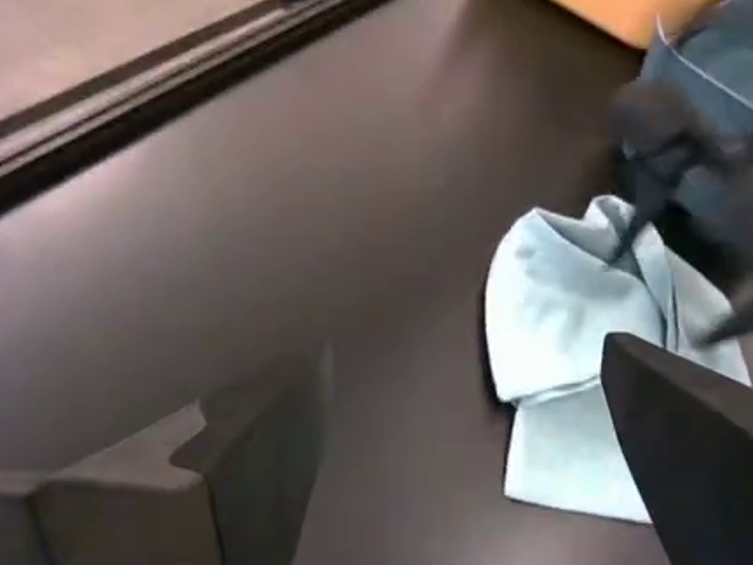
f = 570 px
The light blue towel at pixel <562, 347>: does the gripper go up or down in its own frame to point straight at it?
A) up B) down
B)

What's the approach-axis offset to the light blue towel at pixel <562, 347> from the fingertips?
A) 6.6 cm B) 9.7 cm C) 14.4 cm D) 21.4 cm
D)

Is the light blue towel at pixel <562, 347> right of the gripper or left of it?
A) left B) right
B)

